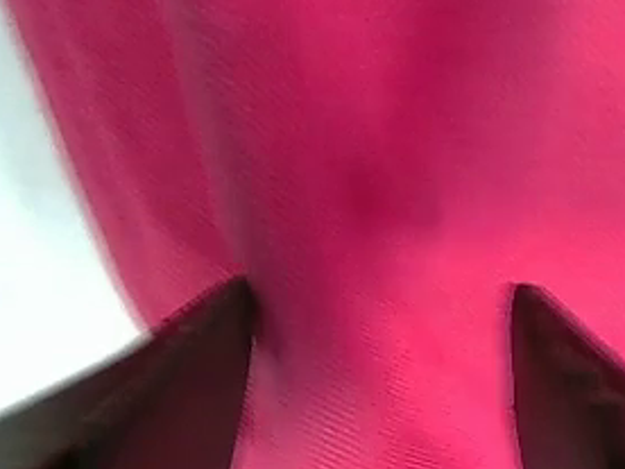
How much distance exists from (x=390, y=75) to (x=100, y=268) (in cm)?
8.2

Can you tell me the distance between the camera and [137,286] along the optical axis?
0.578 feet

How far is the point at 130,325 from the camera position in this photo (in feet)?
0.67

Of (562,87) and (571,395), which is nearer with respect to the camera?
(571,395)

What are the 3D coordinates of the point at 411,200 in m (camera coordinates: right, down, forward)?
(0.018, -0.006, 0.156)

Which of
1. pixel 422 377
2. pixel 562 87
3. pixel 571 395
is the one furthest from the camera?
pixel 422 377

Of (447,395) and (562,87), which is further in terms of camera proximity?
(447,395)

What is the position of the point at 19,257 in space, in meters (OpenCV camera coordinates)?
(-0.060, 0.005, 0.193)

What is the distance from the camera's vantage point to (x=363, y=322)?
165mm

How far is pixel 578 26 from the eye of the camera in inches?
5.36

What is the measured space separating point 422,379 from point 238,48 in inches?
2.96

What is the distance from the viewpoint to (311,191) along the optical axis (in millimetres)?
151

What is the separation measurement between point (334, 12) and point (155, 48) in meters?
0.03

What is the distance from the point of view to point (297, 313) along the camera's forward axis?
0.16 metres

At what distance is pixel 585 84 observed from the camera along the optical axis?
14.1 cm

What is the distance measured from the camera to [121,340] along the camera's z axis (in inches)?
8.12

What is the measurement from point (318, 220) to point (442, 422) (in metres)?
0.05

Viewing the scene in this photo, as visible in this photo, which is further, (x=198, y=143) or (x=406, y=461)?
(x=406, y=461)

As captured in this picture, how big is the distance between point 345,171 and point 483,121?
0.03 meters

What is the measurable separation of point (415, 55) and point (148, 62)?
43 mm

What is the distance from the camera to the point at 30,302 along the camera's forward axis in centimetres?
20.0

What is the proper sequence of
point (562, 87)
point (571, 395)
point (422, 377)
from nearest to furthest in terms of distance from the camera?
point (571, 395)
point (562, 87)
point (422, 377)

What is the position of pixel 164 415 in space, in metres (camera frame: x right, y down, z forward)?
(-0.016, 0.019, 0.097)
